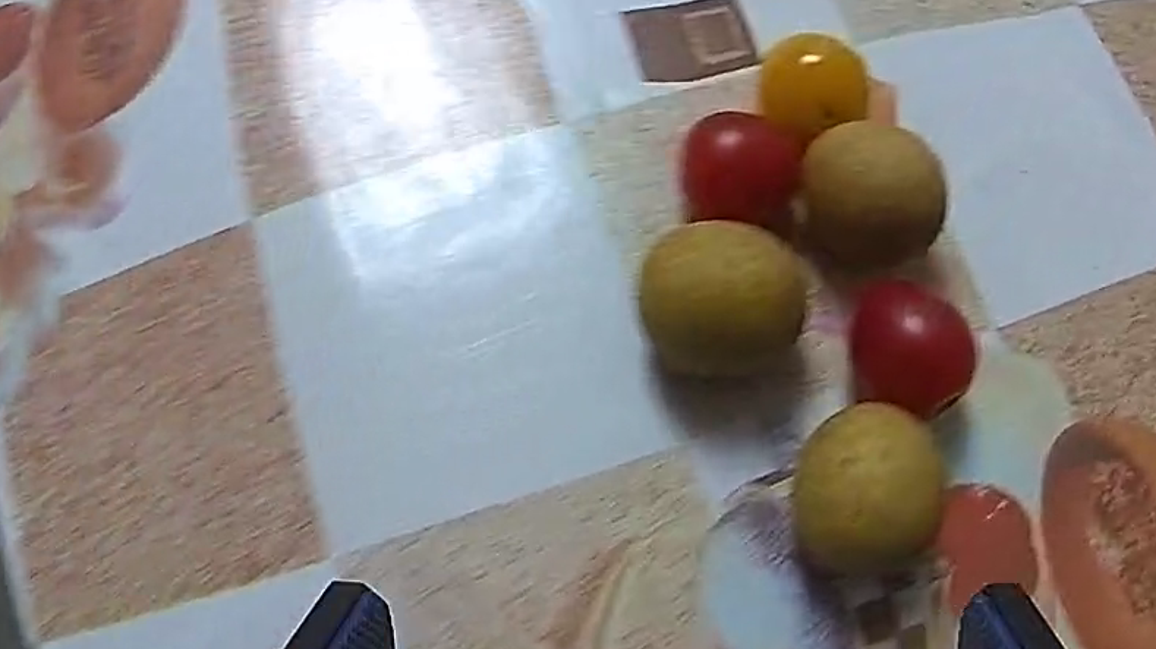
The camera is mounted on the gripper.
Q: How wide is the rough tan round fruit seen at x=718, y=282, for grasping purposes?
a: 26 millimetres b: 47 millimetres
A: a
